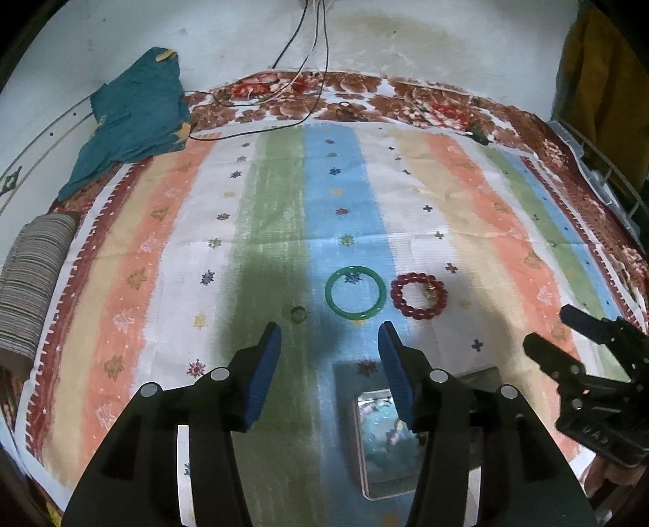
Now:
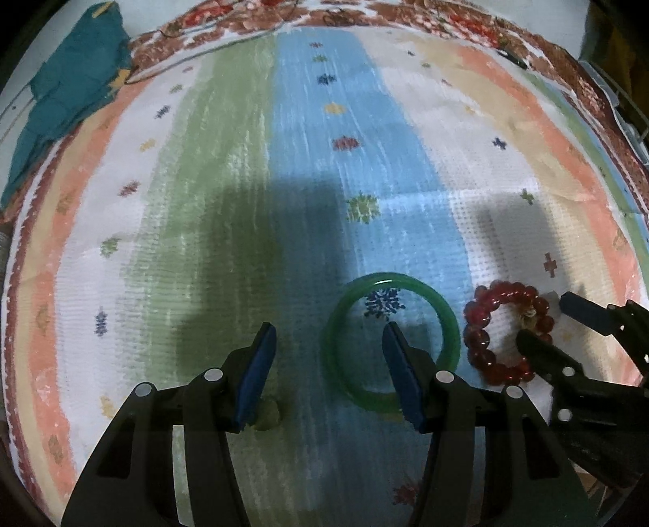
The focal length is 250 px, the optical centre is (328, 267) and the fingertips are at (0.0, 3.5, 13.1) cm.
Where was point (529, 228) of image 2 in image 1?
[437, 250]
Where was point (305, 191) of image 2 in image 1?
[321, 232]
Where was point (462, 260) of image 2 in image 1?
[390, 262]
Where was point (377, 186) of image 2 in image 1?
[353, 232]
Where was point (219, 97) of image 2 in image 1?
[273, 174]
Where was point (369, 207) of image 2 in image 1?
[349, 240]
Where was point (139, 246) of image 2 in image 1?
[235, 246]
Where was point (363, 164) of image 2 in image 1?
[348, 221]
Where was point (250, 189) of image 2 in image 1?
[296, 229]
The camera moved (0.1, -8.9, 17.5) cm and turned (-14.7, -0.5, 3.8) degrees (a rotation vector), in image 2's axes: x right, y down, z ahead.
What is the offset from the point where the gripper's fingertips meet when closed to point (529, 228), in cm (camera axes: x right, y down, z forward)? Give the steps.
In image 1: (437, 250)
Lens distortion: too large to triangulate
Depth by eye ≈ 14.2 cm
Right of the camera ≈ 15.2 cm
Down from the camera ≈ -3.0 cm
From the fingertips = (right, down, depth) - fingertips = (15.2, -3.0, 14.2) - (0.0, 3.5, 13.1) = (15.2, -6.5, 1.1) cm
Between the fingers? no
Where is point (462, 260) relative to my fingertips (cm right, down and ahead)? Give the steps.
In image 1: (390, 262)
Lens distortion: too large to triangulate
Depth by eye ≈ 13.6 cm
Right of the camera ≈ 8.1 cm
Down from the camera ≈ -0.4 cm
From the fingertips = (right, down, depth) - fingertips = (8.1, -0.4, 13.6) - (0.0, 3.5, 13.1) = (8.1, -3.9, 0.5) cm
Between the fingers? no
